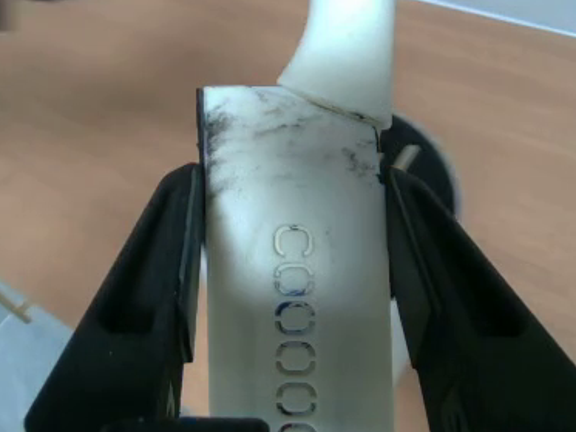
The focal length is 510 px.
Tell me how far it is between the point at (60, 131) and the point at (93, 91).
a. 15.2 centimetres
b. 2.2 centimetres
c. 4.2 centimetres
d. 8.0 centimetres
d.
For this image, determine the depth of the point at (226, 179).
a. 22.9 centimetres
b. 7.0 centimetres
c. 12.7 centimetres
c.
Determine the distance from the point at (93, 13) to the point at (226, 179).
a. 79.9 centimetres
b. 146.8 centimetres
a.
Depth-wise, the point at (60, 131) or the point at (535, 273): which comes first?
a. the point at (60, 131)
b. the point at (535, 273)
b.
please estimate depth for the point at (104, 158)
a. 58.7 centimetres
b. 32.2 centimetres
a.
